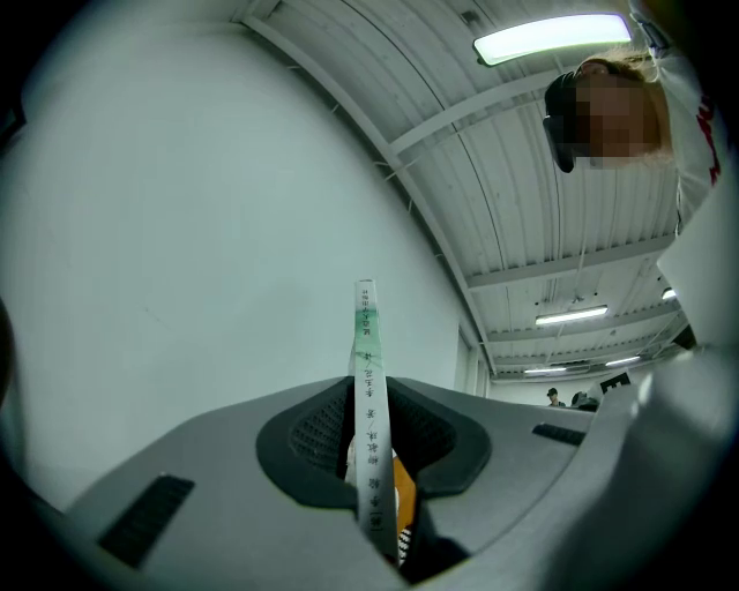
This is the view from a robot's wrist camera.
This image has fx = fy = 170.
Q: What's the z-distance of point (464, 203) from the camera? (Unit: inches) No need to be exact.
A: about 62 in
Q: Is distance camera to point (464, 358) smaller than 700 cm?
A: yes
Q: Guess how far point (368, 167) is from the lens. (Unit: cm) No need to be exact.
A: about 128 cm
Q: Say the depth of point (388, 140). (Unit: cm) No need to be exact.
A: about 119 cm
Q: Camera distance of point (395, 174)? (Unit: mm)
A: about 1475 mm
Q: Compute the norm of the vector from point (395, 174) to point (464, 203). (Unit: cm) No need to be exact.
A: about 77 cm
